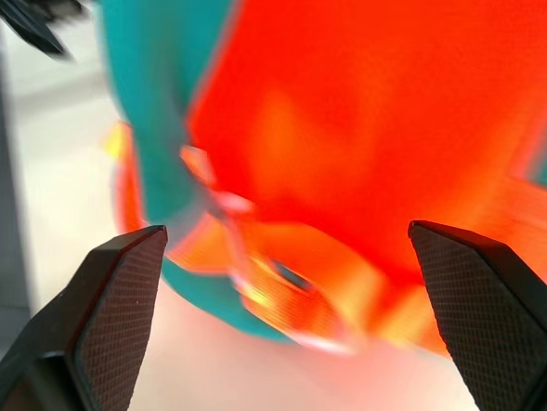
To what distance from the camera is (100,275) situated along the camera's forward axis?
0.069 metres

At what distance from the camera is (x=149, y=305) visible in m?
0.090

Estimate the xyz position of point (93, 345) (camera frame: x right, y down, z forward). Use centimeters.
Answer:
(-3.0, 2.3, 6.0)

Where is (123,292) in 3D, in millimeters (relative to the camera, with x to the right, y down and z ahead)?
(-30, 17, 72)

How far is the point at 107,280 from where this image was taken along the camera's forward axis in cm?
6.7

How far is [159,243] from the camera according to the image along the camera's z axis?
9.9 centimetres

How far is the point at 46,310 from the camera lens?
6.4cm

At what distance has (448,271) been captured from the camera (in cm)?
8.8

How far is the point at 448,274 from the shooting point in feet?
0.288

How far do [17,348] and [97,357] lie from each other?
1.3 cm

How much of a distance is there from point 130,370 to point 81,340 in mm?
21

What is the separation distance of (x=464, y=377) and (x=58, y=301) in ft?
0.277

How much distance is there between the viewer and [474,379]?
77mm

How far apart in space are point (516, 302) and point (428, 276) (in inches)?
1.35

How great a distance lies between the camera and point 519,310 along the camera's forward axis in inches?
2.50

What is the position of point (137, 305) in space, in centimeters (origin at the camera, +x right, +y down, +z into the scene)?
(-3.0, 2.2, 8.0)
